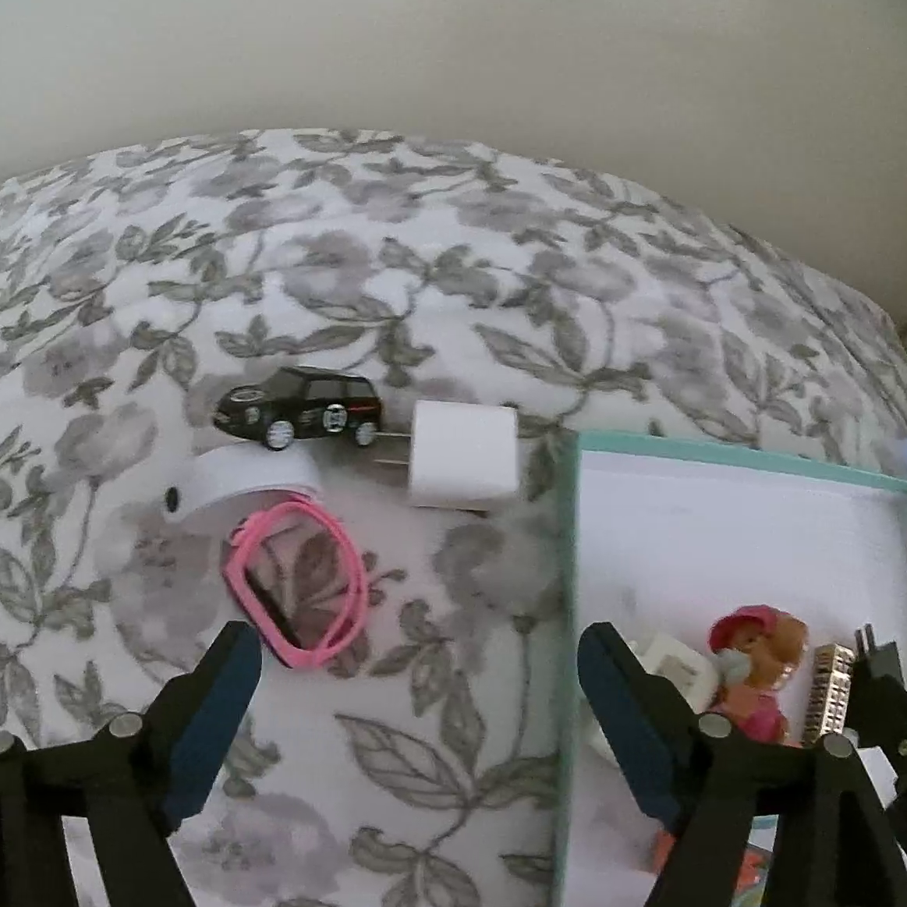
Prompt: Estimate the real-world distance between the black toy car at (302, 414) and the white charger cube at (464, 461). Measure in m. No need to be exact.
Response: About 0.06 m apart.

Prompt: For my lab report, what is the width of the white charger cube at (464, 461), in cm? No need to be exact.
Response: My estimate is 4 cm.

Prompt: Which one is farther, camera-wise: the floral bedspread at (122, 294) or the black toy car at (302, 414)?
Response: The floral bedspread lies farther out.

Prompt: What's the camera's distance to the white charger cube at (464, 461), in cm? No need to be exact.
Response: 19 cm or so.

